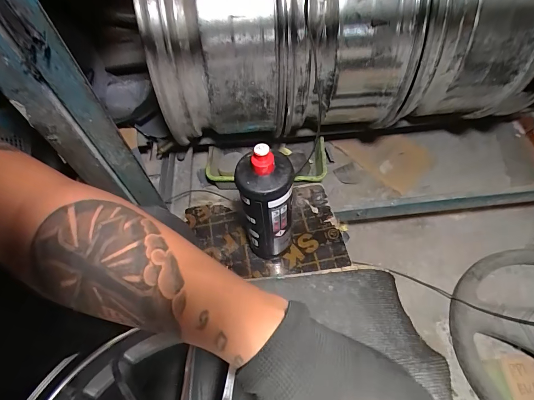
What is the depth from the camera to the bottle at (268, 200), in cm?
49.6
